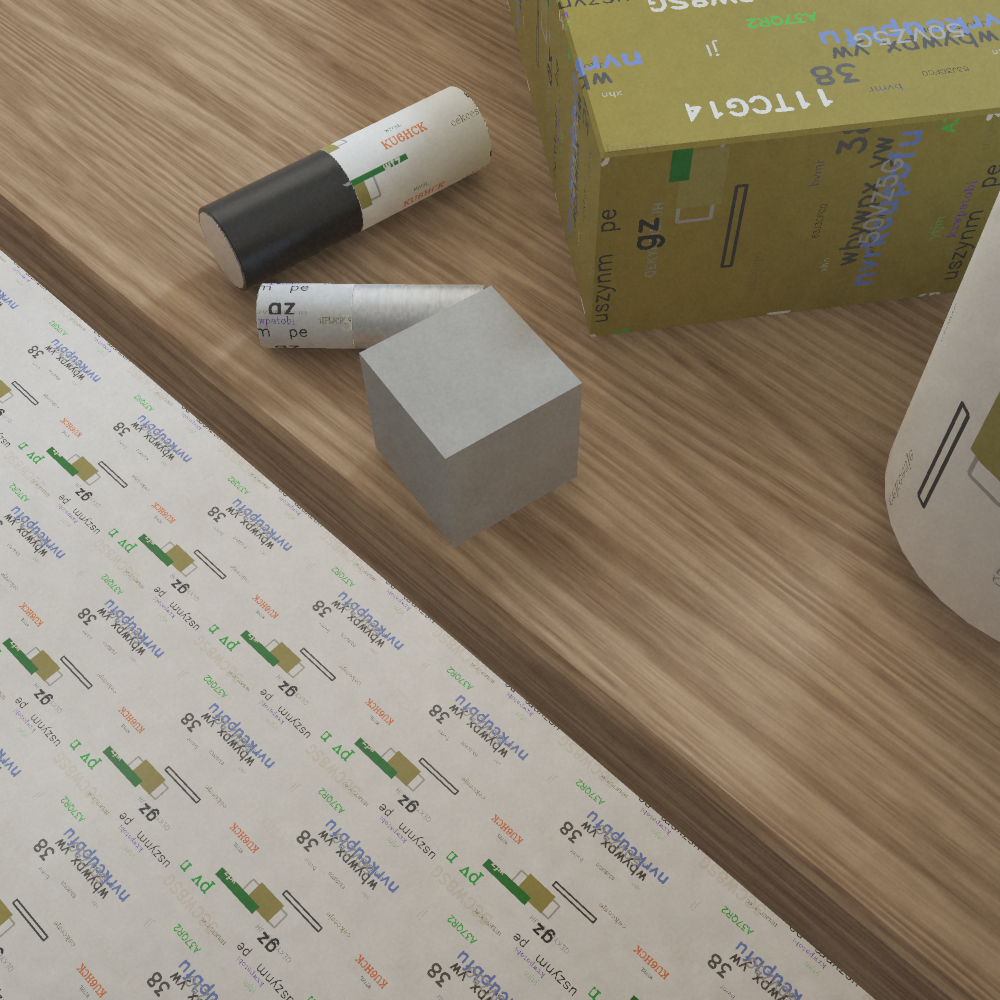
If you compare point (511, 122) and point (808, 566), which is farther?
point (511, 122)

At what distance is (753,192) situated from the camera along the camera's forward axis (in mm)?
244

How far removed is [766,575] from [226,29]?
22.2cm

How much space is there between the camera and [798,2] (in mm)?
256

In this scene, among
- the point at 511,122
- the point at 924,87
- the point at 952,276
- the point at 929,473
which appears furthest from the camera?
the point at 511,122

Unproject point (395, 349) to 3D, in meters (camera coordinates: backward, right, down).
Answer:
(-0.234, -0.020, -0.029)

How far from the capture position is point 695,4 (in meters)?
0.26

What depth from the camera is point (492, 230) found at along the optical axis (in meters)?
0.29

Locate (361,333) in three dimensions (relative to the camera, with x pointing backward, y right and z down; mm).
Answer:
(-265, -30, -36)

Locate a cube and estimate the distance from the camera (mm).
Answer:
(473,413), 224 mm

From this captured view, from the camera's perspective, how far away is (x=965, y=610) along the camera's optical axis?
0.22 meters

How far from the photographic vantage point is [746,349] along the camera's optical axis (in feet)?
0.89

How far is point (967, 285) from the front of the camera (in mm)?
199

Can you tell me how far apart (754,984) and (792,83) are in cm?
84.0

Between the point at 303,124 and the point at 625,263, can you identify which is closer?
the point at 625,263

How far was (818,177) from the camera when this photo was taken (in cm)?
24.4

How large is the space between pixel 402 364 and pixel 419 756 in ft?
2.78

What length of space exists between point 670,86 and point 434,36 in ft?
0.39
